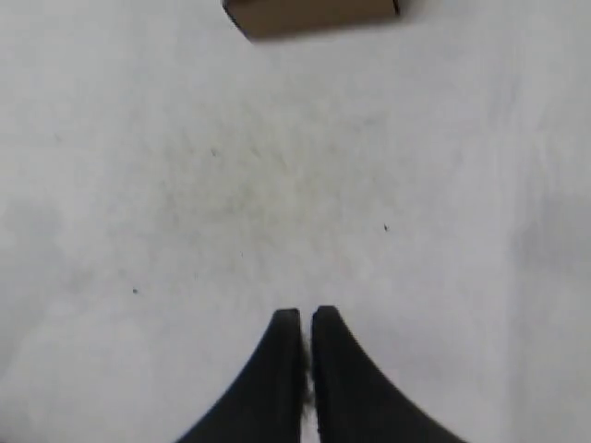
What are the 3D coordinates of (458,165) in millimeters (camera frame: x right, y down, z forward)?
(118, -27, 335)

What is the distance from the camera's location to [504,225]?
1.042 ft

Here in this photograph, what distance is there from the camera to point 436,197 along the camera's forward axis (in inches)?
13.25

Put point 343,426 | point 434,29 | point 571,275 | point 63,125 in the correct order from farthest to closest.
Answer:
point 63,125 → point 434,29 → point 571,275 → point 343,426

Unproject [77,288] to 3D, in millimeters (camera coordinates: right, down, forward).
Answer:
(-207, 81, 426)

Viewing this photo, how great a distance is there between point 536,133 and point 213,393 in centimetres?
30.9

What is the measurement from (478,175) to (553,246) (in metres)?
0.068

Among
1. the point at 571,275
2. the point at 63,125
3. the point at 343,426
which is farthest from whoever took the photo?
the point at 63,125

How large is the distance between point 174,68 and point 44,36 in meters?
0.192

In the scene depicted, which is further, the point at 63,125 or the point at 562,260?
the point at 63,125

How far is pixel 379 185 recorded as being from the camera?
0.353 m

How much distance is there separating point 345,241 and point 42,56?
41.2 centimetres

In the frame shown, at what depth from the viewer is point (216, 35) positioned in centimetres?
43.7

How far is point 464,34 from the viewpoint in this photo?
353 mm

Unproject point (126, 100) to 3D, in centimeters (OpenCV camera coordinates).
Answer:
(-17.4, -10.3, 45.9)

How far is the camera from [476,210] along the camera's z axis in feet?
1.068

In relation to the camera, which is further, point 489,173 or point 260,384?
point 489,173

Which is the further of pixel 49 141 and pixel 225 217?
pixel 49 141

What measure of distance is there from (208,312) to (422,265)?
0.178 meters

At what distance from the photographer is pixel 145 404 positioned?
376 mm

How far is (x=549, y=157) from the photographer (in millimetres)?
315

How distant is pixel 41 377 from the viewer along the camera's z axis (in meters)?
0.416

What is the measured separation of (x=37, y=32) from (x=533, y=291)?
567 mm
